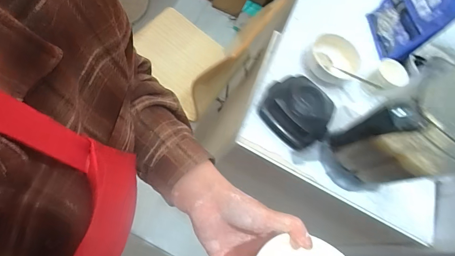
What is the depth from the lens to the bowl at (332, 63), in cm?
76.1
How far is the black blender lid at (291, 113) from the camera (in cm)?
66.4
